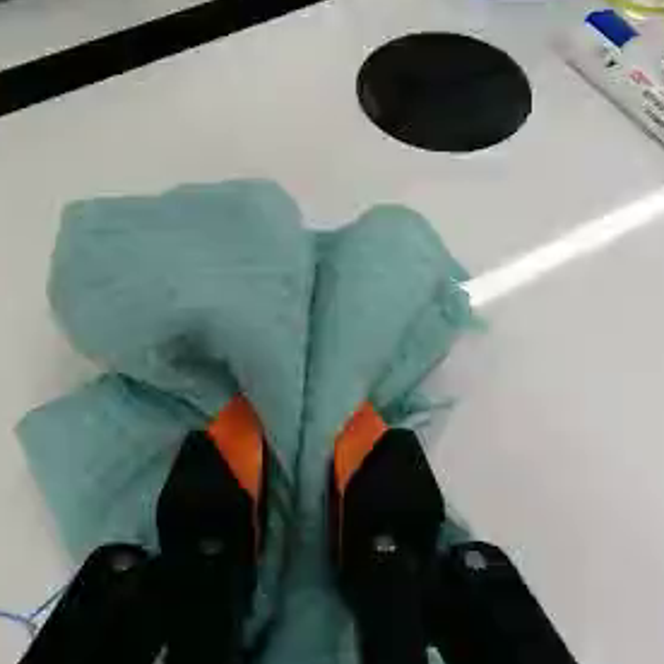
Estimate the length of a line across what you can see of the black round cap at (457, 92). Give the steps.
Real size ~ 9.0 cm
Edge pixels: (357, 92), (530, 92)
Apparent size = 530 - 357 = 173 px
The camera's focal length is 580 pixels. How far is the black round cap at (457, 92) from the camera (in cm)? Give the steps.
Depth = focal length * real size / apparent size = 580 * 9.0 / 173 = 30.2 cm
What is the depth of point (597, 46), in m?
0.293
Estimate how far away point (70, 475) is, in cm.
19.1
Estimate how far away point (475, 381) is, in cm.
22.4
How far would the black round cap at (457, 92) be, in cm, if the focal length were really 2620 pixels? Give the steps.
Depth = focal length * real size / apparent size = 2620 * 9.0 / 173 = 136.3 cm
